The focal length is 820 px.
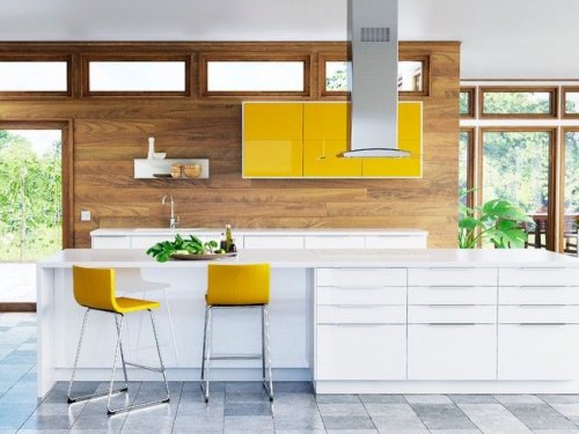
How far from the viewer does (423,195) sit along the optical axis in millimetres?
8424

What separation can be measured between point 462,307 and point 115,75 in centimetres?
462

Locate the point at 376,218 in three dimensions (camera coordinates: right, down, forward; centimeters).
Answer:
(89, 1, 841)

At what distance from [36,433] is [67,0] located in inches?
139

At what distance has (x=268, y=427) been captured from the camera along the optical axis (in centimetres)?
454

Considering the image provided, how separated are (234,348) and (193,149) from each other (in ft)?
10.7

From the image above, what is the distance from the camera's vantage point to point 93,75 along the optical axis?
8.24 metres

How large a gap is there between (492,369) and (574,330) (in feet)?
1.87

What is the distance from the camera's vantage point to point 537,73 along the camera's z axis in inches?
430

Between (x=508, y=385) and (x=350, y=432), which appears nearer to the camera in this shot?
(x=350, y=432)

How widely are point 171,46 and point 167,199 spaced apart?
61.1 inches

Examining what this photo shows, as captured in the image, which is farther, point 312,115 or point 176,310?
point 312,115

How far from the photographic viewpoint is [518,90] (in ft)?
38.5

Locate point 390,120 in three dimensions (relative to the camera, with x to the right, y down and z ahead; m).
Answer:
(0.70, -0.66, 5.70)

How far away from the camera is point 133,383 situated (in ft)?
17.9

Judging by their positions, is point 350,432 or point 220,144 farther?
point 220,144

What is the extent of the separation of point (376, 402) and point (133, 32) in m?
4.45

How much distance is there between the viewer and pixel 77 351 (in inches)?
207

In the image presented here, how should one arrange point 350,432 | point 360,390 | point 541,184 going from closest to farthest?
point 350,432 < point 360,390 < point 541,184

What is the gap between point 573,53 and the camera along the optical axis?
935cm

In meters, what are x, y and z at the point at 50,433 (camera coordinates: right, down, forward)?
(-1.30, 1.18, 4.38)

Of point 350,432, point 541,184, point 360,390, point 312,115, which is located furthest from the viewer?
point 541,184

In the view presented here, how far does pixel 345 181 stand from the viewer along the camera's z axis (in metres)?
8.36
